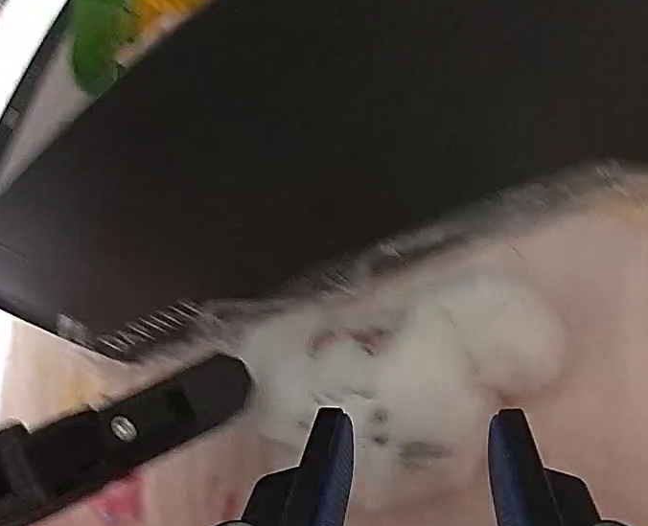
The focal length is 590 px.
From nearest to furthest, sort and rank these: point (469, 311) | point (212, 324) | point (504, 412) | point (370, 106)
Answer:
point (504, 412) → point (370, 106) → point (469, 311) → point (212, 324)

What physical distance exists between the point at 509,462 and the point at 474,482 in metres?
0.072

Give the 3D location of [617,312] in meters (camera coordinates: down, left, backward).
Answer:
(0.014, -0.082, -0.151)

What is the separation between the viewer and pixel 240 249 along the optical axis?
20.3cm

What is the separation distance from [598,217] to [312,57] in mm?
97

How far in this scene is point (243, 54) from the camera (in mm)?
132

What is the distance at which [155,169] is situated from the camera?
16.7 cm

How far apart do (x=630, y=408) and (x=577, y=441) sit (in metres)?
0.017

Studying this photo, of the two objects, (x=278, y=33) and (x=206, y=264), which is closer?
(x=278, y=33)

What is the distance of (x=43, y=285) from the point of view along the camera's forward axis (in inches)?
8.89

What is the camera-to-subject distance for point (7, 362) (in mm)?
393

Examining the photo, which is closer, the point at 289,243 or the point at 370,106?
the point at 370,106

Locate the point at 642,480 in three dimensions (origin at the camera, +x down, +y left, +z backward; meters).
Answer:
(0.058, -0.081, -0.130)

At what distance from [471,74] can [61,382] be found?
0.302 metres

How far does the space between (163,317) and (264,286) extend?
5.3 centimetres

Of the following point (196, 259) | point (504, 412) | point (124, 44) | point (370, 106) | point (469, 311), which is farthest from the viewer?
point (124, 44)

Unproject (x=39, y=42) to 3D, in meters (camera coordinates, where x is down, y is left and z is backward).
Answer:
(-0.129, 0.174, -0.306)

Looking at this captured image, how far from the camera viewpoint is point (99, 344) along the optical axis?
10.73 inches

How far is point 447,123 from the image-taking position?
0.149 m

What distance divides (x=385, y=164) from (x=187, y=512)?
178 millimetres

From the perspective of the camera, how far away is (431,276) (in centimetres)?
19.4

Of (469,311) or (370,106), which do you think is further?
(469,311)

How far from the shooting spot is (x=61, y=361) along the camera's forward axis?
338mm
